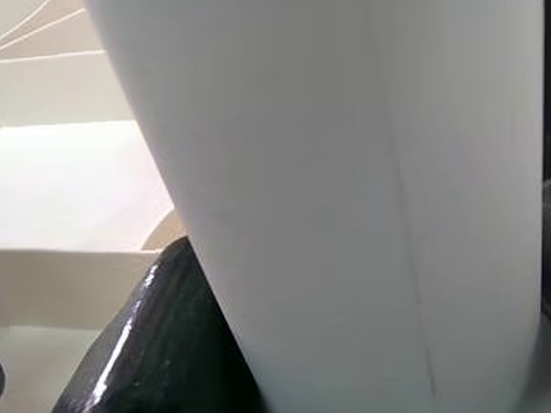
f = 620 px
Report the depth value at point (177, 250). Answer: roughly 7.5 centimetres
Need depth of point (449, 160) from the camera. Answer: roughly 5.3 centimetres
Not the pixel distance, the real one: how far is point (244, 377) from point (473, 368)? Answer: roughly 2.5 centimetres
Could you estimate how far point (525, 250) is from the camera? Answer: roughly 6.0 centimetres
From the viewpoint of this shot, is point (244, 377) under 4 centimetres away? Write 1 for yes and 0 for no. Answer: 0
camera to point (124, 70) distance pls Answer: roughly 5.6 centimetres
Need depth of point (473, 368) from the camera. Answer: roughly 6.3 centimetres
